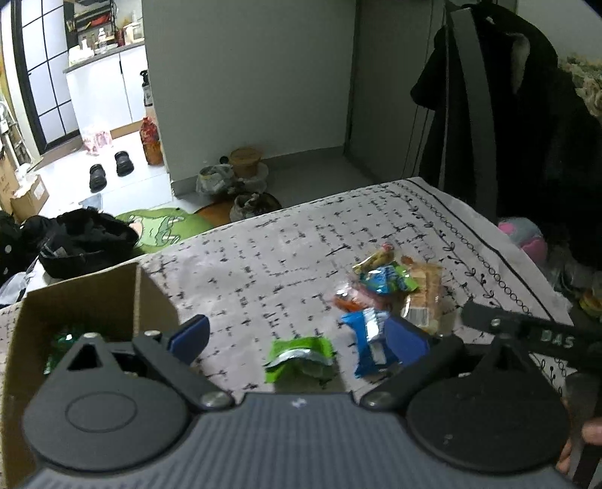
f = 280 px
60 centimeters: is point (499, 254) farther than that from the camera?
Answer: No
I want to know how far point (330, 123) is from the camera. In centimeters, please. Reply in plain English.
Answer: The z-distance from the camera to point (330, 123) is 131.9 centimeters.
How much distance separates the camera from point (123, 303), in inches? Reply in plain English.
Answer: In camera coordinates, point (123, 303) has a depth of 8.7 inches.
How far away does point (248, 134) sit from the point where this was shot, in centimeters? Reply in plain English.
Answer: In camera coordinates, point (248, 134) has a depth of 118.8 centimeters.
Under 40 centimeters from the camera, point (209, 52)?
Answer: No
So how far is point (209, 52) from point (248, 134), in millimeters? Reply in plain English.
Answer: Taking depth into account, point (209, 52) and point (248, 134) are 430 millimeters apart.
